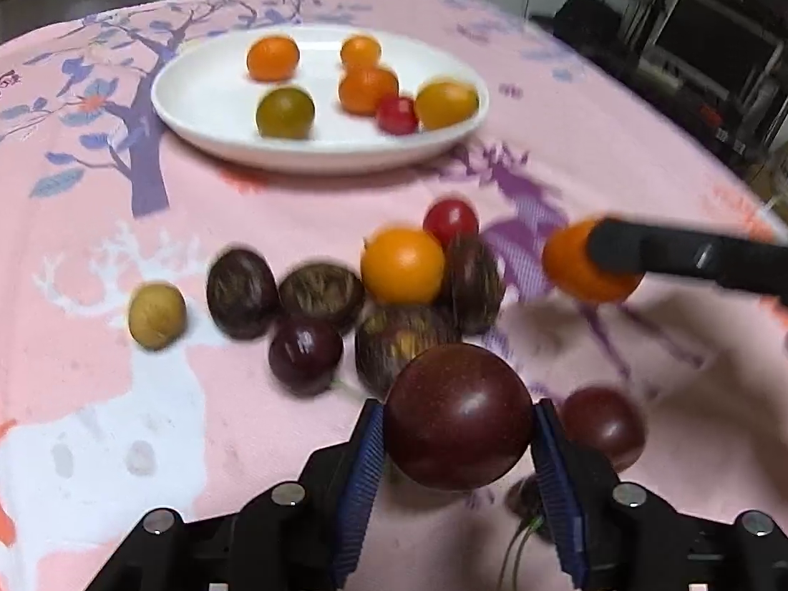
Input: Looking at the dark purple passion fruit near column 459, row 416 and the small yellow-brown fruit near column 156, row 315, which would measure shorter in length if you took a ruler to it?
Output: the small yellow-brown fruit
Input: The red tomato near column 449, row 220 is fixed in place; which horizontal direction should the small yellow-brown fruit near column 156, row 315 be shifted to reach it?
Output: right
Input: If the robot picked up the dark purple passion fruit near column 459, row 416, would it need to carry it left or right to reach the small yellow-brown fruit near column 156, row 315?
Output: left
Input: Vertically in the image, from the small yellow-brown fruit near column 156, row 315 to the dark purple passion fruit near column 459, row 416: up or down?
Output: down
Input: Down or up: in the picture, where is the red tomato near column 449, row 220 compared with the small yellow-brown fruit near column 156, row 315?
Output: up
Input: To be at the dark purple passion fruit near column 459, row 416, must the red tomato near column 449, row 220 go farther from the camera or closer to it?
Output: closer
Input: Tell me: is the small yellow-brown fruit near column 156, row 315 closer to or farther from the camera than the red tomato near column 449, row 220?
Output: closer
